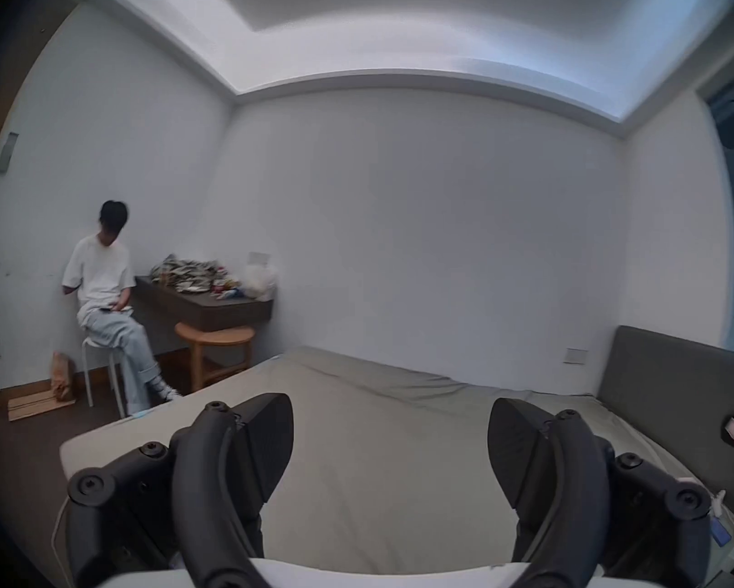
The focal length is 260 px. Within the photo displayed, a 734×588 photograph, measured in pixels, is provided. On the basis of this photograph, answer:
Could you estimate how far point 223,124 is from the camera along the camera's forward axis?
181.0 cm

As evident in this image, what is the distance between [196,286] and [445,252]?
1572mm

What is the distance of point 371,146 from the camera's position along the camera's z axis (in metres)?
1.519

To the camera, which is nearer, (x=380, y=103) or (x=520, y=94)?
(x=520, y=94)

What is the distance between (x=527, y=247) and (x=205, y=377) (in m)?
1.886

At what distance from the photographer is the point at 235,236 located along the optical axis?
1821 millimetres

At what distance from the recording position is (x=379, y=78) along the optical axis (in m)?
1.404

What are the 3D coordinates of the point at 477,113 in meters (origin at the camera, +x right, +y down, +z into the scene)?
(0.703, -1.201, 1.329)

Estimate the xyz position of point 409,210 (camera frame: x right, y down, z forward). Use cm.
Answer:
(24.4, -49.7, 146.7)

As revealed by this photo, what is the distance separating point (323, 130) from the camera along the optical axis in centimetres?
161.3

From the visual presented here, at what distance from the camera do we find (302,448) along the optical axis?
2.226ft

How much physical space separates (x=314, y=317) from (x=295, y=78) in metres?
1.845

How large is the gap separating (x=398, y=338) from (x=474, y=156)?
1216 mm

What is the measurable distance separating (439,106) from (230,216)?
1745 millimetres

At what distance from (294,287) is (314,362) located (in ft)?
1.780

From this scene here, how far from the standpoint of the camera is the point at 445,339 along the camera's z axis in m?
1.435

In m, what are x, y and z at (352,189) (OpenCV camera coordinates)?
(-0.100, -0.658, 1.556)

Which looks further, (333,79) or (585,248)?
(333,79)

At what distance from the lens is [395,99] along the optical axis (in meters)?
1.475

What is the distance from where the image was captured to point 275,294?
1726 millimetres

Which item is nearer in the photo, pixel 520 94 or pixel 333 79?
pixel 520 94
